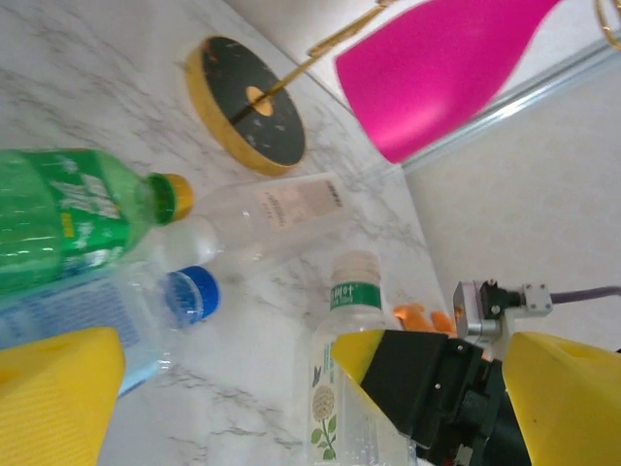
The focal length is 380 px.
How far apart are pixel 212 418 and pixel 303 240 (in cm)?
14.4

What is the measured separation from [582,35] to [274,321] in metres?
0.705

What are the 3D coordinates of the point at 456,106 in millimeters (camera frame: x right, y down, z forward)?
(86, -73, 221)

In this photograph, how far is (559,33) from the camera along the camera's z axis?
0.616 meters

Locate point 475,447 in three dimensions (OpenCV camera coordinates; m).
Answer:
(0.087, 0.113, 0.197)

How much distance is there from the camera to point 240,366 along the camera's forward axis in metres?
0.268

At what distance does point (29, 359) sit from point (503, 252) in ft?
2.433

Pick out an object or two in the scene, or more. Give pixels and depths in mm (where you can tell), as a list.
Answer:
- clear pale-label bottle (281, 209)
- green yellow-capped bottle (68, 214): 153 mm
- blue-capped bottle (146, 311): 169 mm

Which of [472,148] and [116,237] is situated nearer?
[116,237]

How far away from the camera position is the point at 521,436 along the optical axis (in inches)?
8.17

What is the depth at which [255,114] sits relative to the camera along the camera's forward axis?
382 mm

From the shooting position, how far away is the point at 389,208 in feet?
2.136

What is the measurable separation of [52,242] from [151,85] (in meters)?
0.204

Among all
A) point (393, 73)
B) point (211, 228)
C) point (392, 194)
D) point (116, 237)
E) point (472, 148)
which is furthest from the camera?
point (472, 148)

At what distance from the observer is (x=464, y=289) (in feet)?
0.890

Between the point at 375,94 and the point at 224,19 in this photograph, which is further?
the point at 224,19

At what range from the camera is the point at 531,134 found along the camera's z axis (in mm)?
713

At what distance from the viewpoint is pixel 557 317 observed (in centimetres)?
61.4
